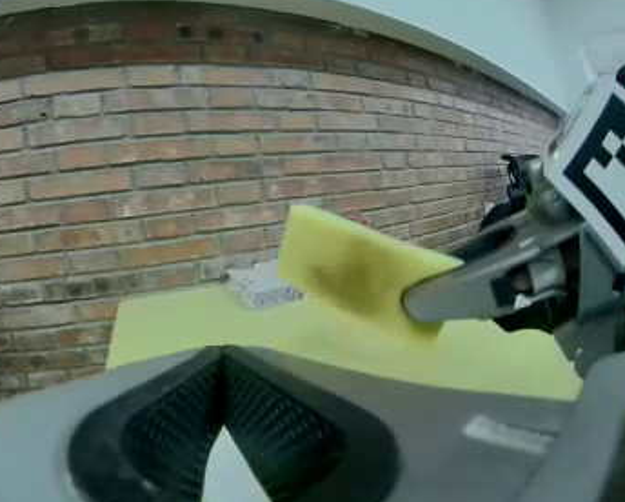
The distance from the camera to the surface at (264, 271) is 625 mm.
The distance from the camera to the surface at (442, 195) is 1086 mm.
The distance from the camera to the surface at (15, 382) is 385 mm.
